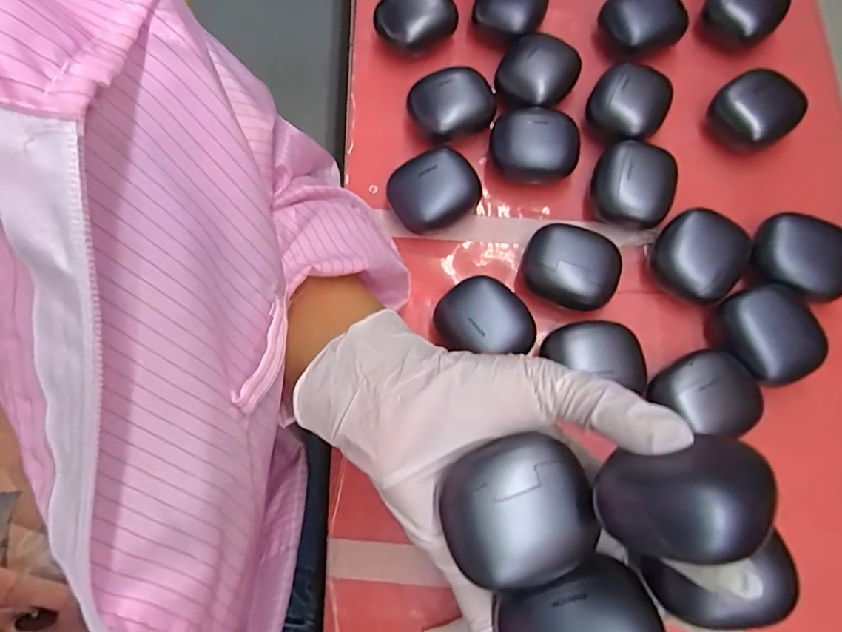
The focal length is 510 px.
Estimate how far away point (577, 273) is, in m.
0.300
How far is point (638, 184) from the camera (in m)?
0.317
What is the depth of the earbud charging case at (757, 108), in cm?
34.0
